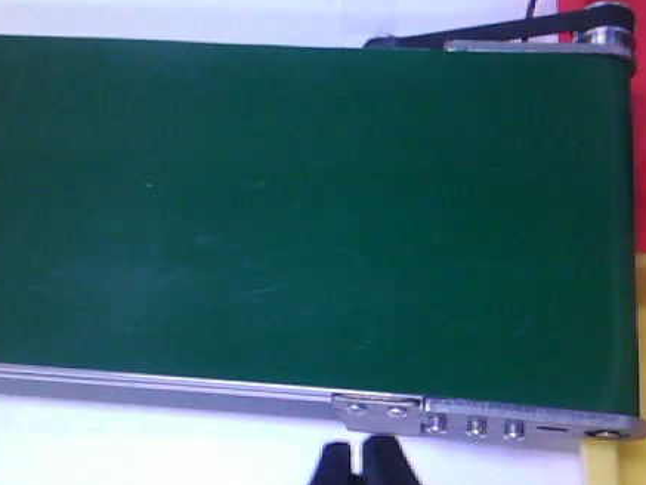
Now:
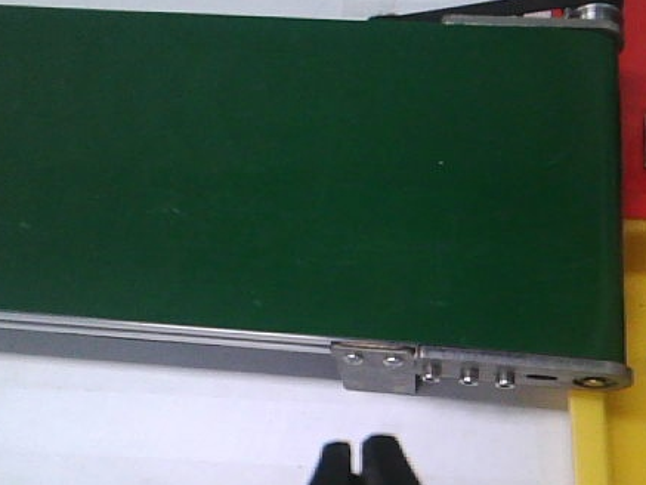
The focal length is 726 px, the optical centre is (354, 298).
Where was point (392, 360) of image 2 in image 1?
[396, 411]
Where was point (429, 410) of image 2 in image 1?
[435, 452]
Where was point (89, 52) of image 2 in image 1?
[77, 85]
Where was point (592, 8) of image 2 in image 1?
[602, 31]
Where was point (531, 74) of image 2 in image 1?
[538, 105]
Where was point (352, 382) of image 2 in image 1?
[355, 425]
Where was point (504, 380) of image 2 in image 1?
[513, 433]
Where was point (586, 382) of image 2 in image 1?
[598, 434]
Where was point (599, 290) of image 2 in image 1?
[612, 338]
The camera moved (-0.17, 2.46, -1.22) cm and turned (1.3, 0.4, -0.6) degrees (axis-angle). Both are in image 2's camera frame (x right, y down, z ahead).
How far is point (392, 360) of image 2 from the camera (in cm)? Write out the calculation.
In image 1: (396, 411)
Lens distortion: small
Corrected for the turn = (396, 411) rotated by (-1.3, -0.4, 0.6) degrees = (390, 428)
Shift in y = 428 - 360 = 68 px
Pixels from centre = 428 - 298 = 130 px
Depth = (focal length * move down - pixels from centre * move ahead) / shift = (726 * 2.46 - 130 * (-1.22)) / 68 = (1785.96 - (-158.6)) / 68 = 1944.56 / 68 = 28.6 cm
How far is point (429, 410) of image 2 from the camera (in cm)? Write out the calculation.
In image 1: (435, 452)
Lens distortion: small
Corrected for the turn = (435, 452) rotated by (-1.3, -0.4, 0.6) degrees = (429, 470)
Shift in y = 470 - 410 = 60 px
Pixels from centre = 470 - 298 = 172 px
Depth = (focal length * move down - pixels from centre * move ahead) / shift = (726 * 2.46 - 172 * (-1.22)) / 60 = (1785.96 - (-209.84)) / 60 = 1995.8 / 60 = 33.3 cm
